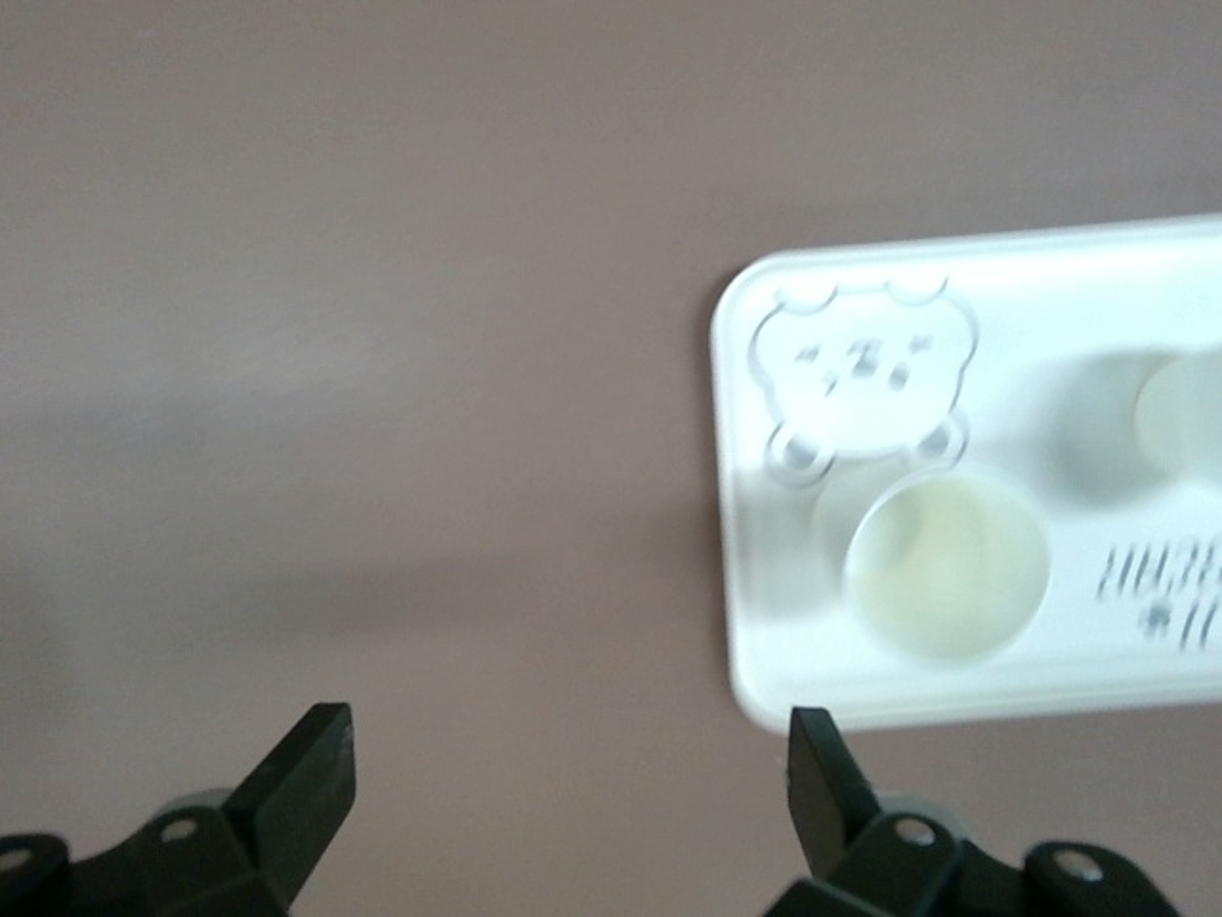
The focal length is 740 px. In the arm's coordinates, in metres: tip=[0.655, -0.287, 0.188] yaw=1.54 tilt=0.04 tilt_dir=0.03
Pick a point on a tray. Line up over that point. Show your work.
Tray: at (766, 574)
Spot straight below the gripper: (594, 547)
Gap right in the picture ≈ 0.080 m
Gap up in the picture ≈ -0.014 m
Picture right, in the arm's axes = (cos(yaw), sin(yaw)) = (cos(1.54), sin(1.54)) = (0.031, 1.000)
Picture up, in the arm's axes = (-sin(yaw), cos(yaw)) = (-1.000, 0.031)
Move = gap right × picture right + gap up × picture up = 0.080 × (0.031, 1.000) + (-0.014) × (-1.000, 0.031) = (0.016, 0.080) m
Goal = tip + move = (0.655, -0.287) + (0.016, 0.080) = (0.671, -0.207) m
Length of the move = √(0.016² + 0.080²) = 0.082 m
Already lined up (within 0.02 m)? 0.082 ≥ 0.02, so no
